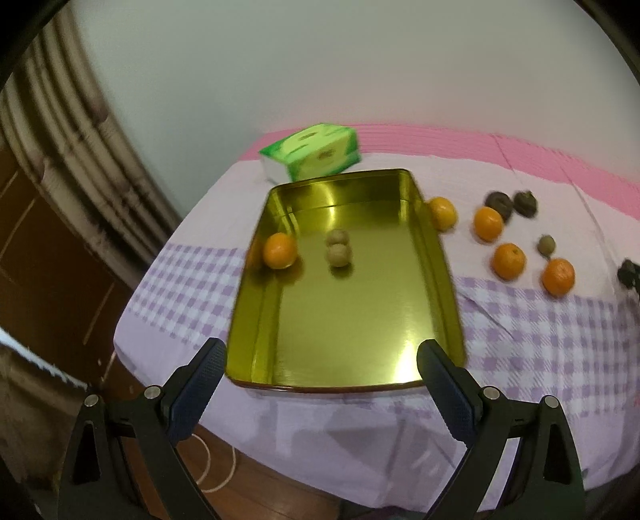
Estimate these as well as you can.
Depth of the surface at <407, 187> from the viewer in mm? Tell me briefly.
Estimated at 274 millimetres.

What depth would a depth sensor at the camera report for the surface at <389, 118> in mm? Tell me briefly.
It's about 456 millimetres away.

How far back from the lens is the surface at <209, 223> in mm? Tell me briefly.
Depth: 374 millimetres.

